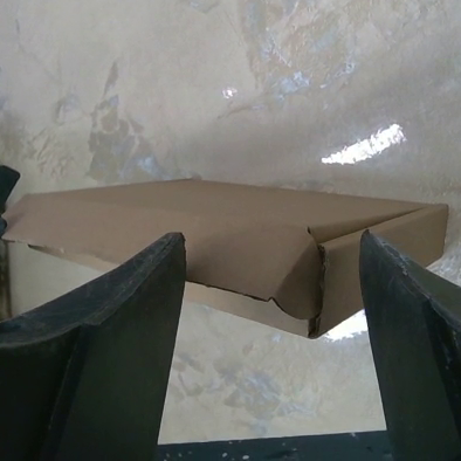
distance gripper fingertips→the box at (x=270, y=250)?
0.3 cm
